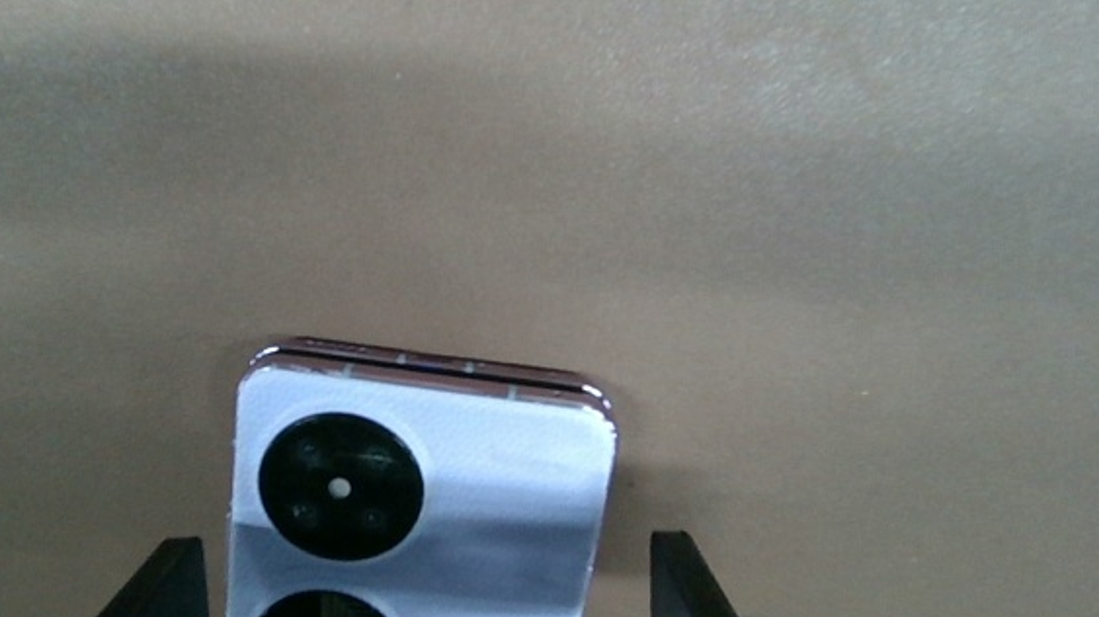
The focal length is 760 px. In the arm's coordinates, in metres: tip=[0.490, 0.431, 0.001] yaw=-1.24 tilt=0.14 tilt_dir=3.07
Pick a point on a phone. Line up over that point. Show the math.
Phone: at (420, 494)
Where the gripper would land: (429, 547)
Error right in the picture ≈ 0.000 m
Error up in the picture ≈ 0.022 m
Picture right, in the arm's axes = (cos(yaw), sin(yaw)) = (cos(-1.24), sin(-1.24)) = (0.325, -0.946)
Picture up, in the arm's axes = (-sin(yaw), cos(yaw)) = (0.946, 0.325)
Move = error right × picture right + error up × picture up = 0.000 × (0.325, -0.946) + 0.022 × (0.946, 0.325) = (0.021, 0.007) m
Goal = tip + move = (0.490, 0.431) + (0.021, 0.007) = (0.511, 0.438) m
Distance to move = √(0.021² + 0.007²) = 0.022 m
Already lined up (within 0.02 m)? 0.022 ≥ 0.02, so no
